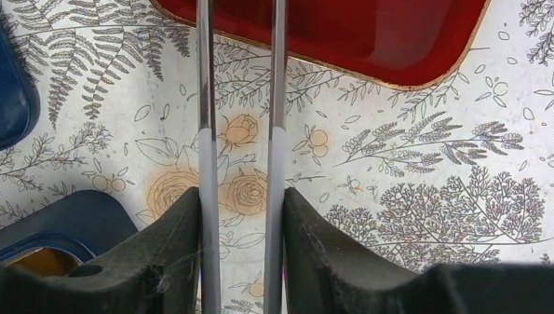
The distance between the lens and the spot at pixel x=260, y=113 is 9 inches.
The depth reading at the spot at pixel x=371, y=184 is 10 inches.
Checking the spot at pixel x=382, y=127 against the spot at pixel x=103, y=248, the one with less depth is the spot at pixel x=103, y=248.
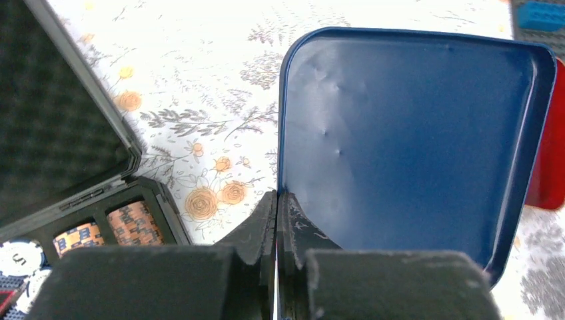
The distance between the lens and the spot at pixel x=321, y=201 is 6 inches.
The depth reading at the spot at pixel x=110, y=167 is 12 inches.
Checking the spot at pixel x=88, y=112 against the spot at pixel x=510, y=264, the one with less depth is the spot at pixel x=88, y=112.
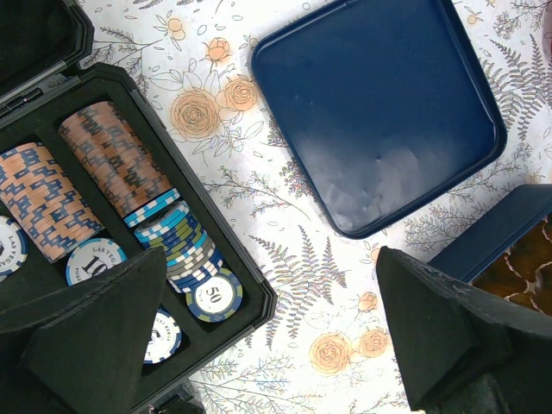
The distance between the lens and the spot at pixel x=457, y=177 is 13 inches.
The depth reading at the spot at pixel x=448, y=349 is 3 inches.
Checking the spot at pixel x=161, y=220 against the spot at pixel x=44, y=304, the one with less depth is the spot at pixel x=44, y=304.
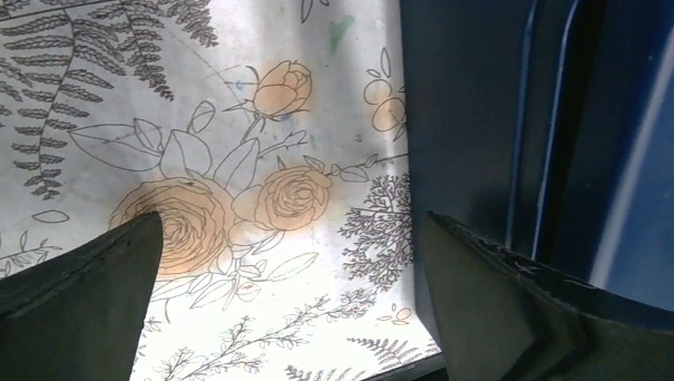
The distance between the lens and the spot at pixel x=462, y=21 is 5 inches.
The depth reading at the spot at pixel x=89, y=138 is 5 inches.
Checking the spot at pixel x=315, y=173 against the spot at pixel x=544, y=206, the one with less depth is the spot at pixel x=544, y=206.
